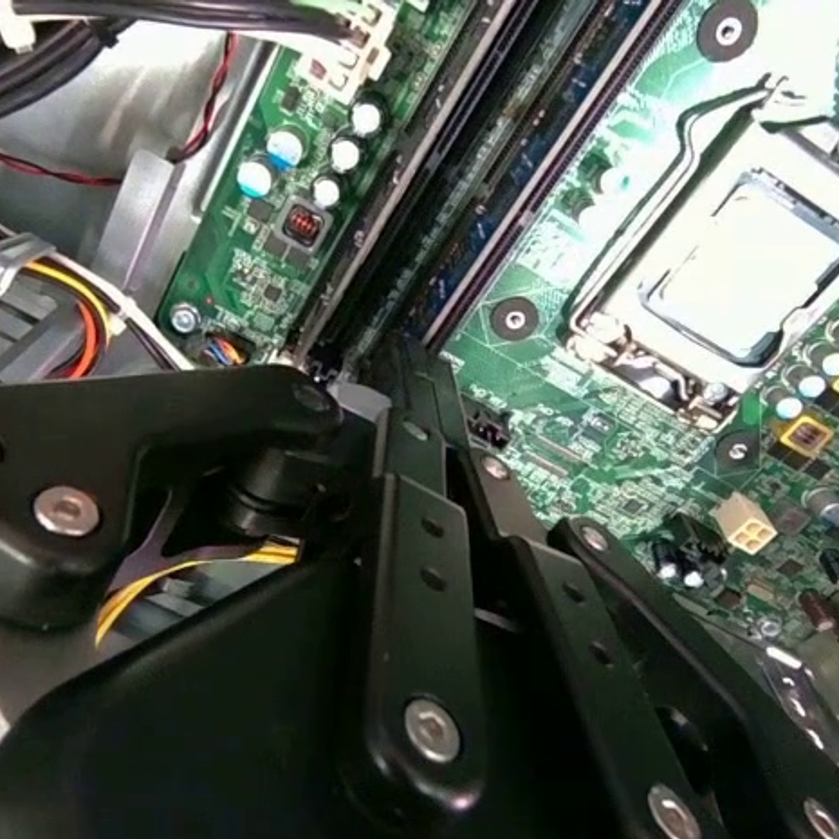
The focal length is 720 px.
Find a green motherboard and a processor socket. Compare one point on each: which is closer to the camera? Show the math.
Green motherboard: pixel (596, 450), depth ≈ 20.1 cm
Processor socket: pixel (760, 226), depth ≈ 16.2 cm
Compare the depths: 16.2 < 20.1
Closer to the camera: processor socket
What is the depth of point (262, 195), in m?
0.164
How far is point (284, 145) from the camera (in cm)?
15.7
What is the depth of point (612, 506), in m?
0.210
